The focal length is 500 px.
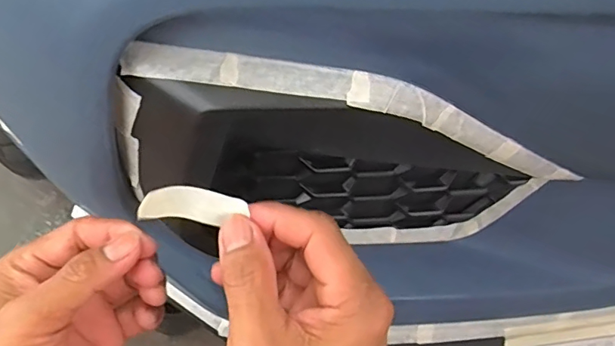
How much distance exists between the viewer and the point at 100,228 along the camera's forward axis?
260 millimetres

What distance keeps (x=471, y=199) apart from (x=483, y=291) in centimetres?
8.3

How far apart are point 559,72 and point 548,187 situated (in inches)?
7.80

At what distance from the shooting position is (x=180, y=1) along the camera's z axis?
0.193 meters

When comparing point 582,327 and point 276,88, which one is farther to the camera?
point 582,327

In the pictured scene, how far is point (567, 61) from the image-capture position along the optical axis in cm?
22.0

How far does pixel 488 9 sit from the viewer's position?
18.9 centimetres

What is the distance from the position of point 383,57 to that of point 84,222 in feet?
0.572

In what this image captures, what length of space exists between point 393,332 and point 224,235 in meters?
0.267

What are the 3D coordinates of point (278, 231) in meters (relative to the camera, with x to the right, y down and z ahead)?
(-0.014, 0.027, 0.232)

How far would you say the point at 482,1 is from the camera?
0.187 m

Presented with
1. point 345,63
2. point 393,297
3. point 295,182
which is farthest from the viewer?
point 393,297

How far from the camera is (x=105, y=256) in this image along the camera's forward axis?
0.244 m

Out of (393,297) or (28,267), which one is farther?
(393,297)

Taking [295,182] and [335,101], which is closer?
[335,101]

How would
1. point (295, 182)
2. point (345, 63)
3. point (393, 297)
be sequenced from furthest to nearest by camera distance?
point (393, 297) > point (295, 182) > point (345, 63)

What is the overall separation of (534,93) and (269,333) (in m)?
0.169

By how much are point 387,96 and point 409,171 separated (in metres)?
0.173

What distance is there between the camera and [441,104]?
25.1 cm

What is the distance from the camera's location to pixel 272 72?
0.783 feet

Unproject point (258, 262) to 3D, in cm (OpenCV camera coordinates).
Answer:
(-2.2, 3.9, 22.0)

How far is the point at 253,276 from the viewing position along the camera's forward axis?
21.6cm

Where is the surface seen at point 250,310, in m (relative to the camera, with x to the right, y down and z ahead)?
(-0.024, 0.058, 0.211)
